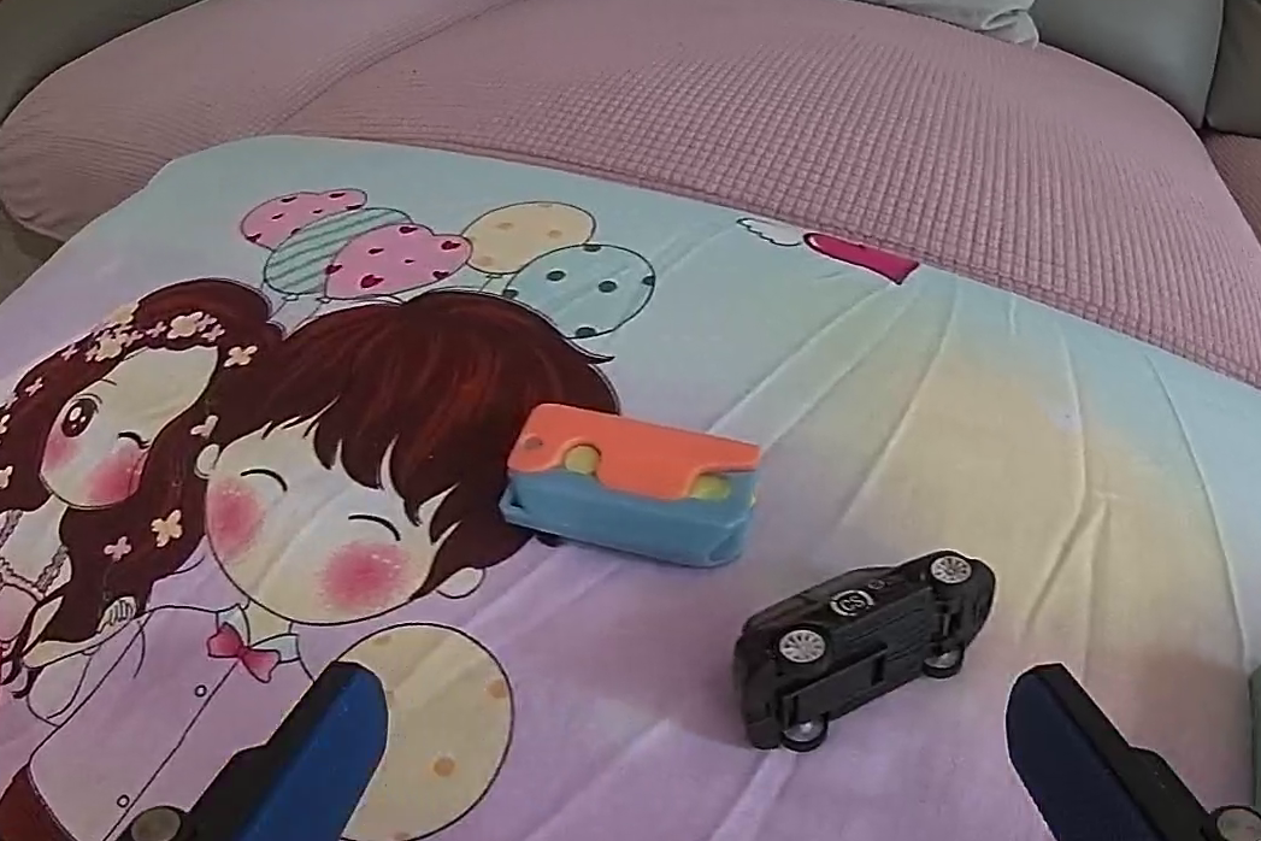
Which way should the toy car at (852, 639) be pushed to move it toward the middle of the photo, left or right? left
If the robot shifts sideways to the camera's right, does it go away from or toward the toy car? toward
